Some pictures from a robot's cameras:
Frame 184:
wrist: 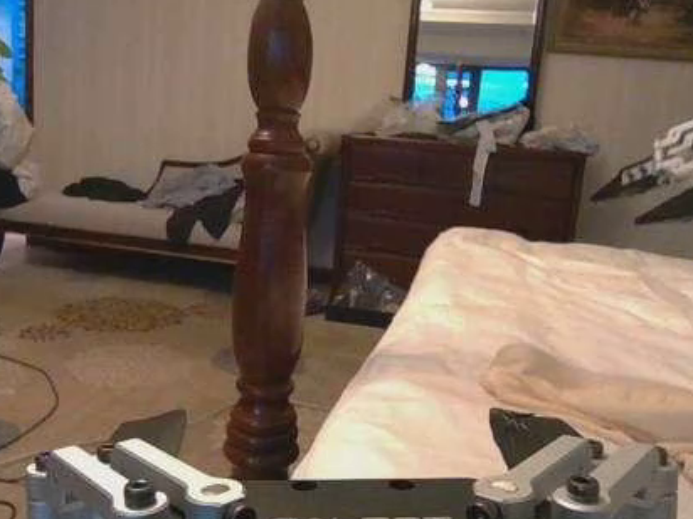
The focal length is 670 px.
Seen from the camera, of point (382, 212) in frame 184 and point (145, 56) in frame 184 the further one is point (145, 56) in frame 184.
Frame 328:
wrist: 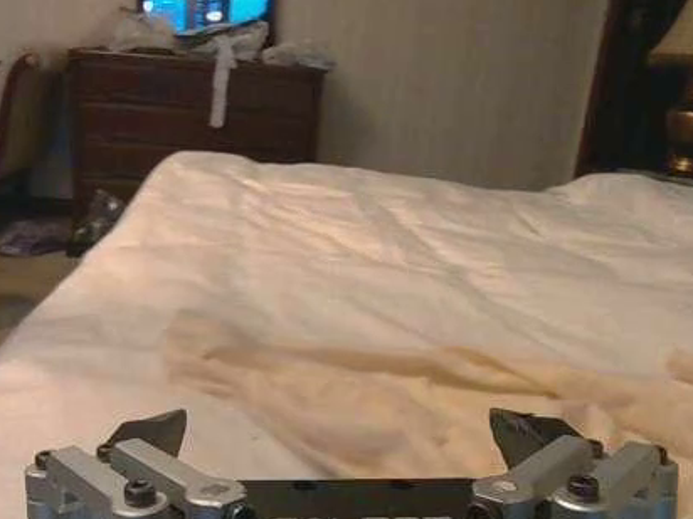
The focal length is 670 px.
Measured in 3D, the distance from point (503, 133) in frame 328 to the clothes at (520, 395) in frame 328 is 3.55 metres.
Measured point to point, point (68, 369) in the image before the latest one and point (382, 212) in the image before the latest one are 1.75 metres apart.
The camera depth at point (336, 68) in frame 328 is 3.66 metres.
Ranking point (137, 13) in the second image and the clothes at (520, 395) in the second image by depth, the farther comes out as point (137, 13) in the second image.
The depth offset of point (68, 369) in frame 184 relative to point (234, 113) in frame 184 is -1.74 metres.
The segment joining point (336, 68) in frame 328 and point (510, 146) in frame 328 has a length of 1.12 metres.
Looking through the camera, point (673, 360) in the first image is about 0.82 metres away.
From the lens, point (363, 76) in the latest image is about 3.70 metres away.
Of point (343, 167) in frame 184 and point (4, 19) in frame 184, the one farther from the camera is point (4, 19) in frame 184.
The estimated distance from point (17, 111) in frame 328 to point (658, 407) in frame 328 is 2.94 metres.
